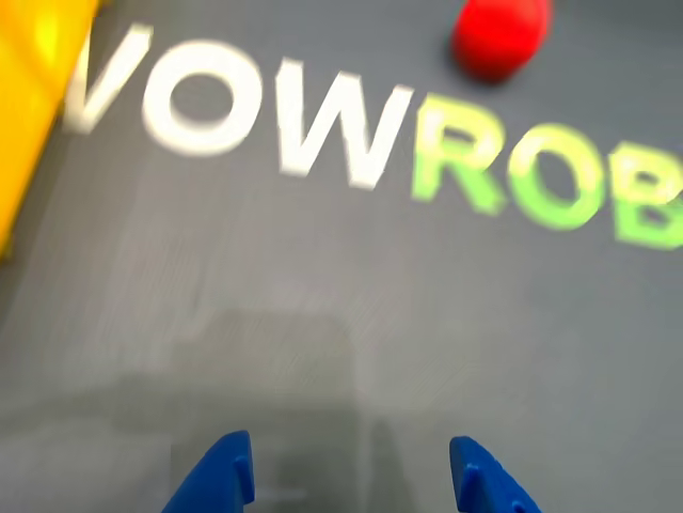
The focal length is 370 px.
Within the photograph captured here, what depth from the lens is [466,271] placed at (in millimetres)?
184

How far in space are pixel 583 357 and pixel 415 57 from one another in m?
0.19

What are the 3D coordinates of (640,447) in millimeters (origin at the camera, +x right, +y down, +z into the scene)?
(140, 86, 169)

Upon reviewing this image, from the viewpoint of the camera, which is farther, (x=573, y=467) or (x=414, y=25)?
(x=414, y=25)

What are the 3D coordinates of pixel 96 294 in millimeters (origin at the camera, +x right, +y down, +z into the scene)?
(-102, 14, 156)

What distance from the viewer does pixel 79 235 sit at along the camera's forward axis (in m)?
0.16

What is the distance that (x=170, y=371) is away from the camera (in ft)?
0.49

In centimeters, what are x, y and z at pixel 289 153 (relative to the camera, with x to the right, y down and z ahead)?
(-2.5, -5.5, 18.9)

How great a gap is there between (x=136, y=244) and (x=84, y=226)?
24mm

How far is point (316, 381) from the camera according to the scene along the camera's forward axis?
0.518ft

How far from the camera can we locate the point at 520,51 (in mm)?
204

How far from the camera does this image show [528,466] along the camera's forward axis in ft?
0.52

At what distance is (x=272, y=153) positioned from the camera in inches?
7.39

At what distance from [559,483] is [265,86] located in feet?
0.77

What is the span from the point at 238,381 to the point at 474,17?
22.0 centimetres

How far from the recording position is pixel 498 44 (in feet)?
0.66

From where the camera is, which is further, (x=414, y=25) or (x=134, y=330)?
(x=414, y=25)

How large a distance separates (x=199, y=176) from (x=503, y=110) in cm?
17.5

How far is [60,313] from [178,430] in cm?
6.8

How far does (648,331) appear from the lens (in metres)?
0.19
